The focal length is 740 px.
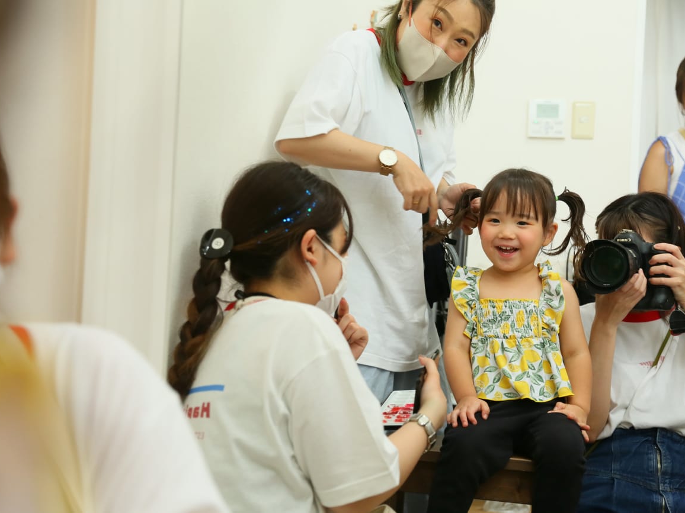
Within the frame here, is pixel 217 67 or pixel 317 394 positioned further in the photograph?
pixel 217 67

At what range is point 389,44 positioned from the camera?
4.33 ft

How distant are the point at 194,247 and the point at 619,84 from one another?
180 cm

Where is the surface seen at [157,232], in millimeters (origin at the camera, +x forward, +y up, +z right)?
(801, 26, -200)

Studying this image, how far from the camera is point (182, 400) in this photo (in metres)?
0.91

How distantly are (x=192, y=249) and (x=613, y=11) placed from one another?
187 centimetres

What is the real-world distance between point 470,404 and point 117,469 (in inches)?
32.2

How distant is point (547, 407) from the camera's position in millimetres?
1243

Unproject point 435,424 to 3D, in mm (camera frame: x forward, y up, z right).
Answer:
(1019, -232, 129)

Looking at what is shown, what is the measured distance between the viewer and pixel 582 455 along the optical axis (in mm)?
1155

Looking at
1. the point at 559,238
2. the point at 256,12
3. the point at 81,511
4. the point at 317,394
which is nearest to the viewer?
the point at 81,511

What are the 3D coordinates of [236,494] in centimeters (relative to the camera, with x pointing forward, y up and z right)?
(84, -27, -12)

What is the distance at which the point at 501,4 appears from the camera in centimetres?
242

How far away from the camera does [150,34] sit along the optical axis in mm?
772

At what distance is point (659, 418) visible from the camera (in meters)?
1.26

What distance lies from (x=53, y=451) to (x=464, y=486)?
770 millimetres

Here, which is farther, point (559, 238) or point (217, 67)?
point (559, 238)

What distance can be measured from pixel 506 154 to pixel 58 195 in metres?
1.96

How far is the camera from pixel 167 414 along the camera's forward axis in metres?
0.54

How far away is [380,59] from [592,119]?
4.28 feet

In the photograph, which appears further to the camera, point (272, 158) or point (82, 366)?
point (272, 158)

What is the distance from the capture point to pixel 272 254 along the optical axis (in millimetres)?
969

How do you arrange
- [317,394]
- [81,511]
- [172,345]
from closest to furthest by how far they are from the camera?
[81,511], [317,394], [172,345]
